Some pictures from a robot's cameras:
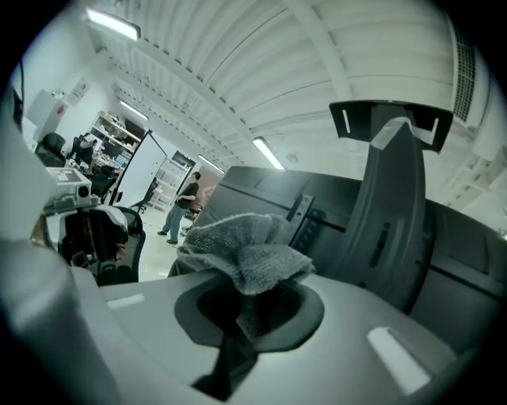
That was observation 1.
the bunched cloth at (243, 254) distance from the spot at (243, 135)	2.39 meters
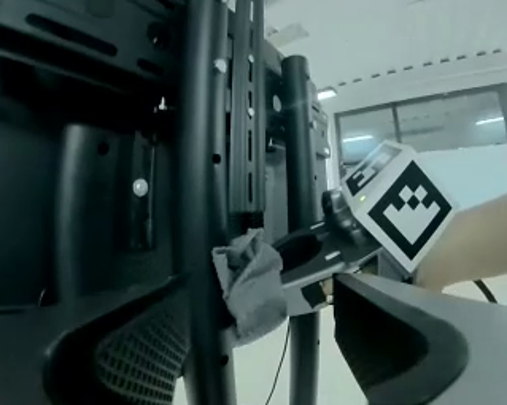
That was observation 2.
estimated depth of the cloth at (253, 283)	0.19 meters
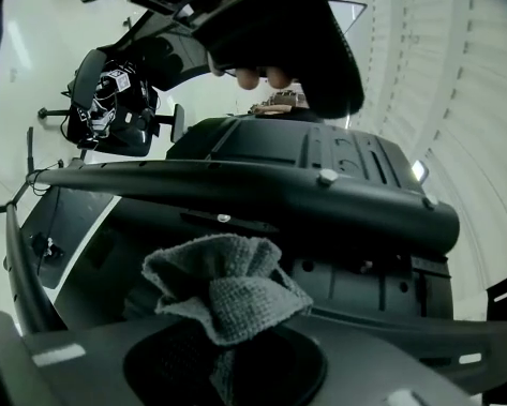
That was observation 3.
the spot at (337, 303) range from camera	0.10 meters
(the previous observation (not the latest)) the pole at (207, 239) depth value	0.20 meters
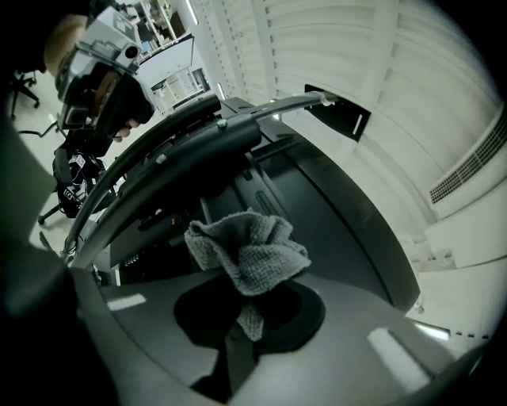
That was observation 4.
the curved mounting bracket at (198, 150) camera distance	0.13 meters
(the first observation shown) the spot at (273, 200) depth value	0.31 meters
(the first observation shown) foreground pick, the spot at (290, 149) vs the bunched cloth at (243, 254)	the bunched cloth at (243, 254)
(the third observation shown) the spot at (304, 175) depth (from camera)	0.12 meters
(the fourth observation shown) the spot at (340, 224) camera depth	0.19 meters
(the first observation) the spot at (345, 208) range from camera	0.19 meters
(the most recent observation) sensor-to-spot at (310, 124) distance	1.61 meters
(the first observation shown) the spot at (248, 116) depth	1.75 meters
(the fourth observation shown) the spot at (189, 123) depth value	0.25 meters
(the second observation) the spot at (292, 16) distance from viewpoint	1.45 meters
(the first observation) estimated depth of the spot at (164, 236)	2.51 meters
